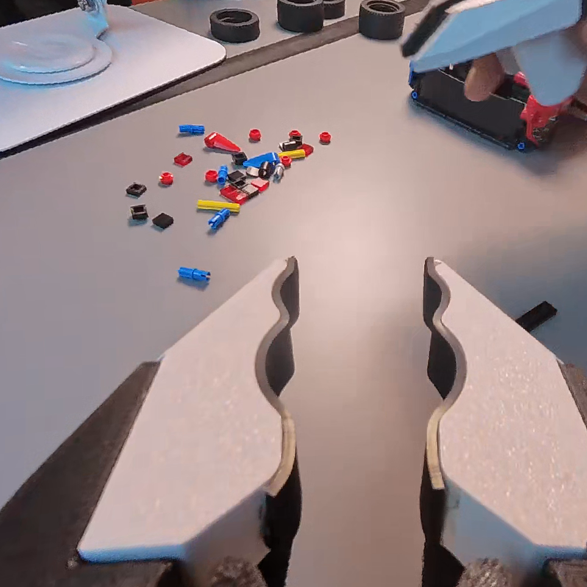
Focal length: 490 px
1. Pixel (283, 152) — depth, in meters?
0.323 m
2. Pixel (206, 88) — depth, in meters?
0.391 m
3. Pixel (570, 29) — depth, in meters?
0.190 m
4. Pixel (167, 501) — depth, in meters?
0.071 m
